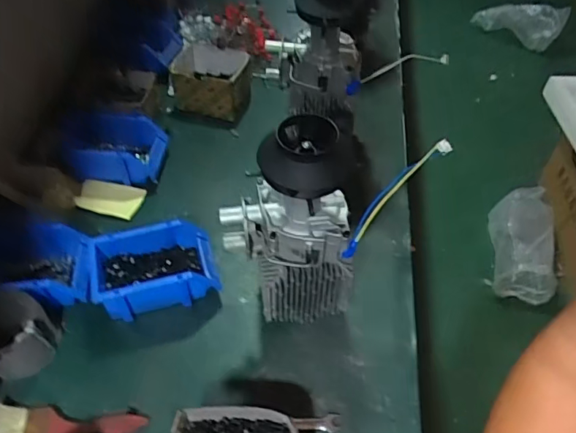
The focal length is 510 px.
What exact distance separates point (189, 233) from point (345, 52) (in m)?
0.40

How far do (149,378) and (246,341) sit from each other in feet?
0.48

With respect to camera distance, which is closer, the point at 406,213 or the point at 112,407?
the point at 112,407

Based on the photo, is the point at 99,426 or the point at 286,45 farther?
the point at 286,45

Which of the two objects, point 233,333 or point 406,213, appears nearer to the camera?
point 233,333

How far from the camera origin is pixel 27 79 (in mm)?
970

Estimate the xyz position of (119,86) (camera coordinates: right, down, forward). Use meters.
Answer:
(-0.351, -0.270, 1.065)

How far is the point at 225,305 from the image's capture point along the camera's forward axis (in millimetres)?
800

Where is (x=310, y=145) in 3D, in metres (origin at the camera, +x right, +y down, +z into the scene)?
(0.025, -0.078, 0.568)

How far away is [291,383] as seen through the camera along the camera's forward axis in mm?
719

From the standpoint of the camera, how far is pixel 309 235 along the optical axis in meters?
0.61

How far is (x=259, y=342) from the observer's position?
752 millimetres

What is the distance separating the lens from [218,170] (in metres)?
1.01

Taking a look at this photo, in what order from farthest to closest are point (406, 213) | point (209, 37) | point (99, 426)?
1. point (209, 37)
2. point (406, 213)
3. point (99, 426)

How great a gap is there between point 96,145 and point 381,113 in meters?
0.67

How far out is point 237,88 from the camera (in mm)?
1028

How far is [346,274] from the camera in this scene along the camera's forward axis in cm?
67.4

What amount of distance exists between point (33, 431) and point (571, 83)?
1.58 meters

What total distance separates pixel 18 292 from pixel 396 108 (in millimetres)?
918

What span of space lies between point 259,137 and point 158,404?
0.55 metres

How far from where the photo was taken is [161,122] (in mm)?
1110

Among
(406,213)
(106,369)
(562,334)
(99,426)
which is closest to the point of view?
(562,334)

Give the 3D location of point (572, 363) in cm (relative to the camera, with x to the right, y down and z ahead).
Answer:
(21.2, 10.9, 38.1)
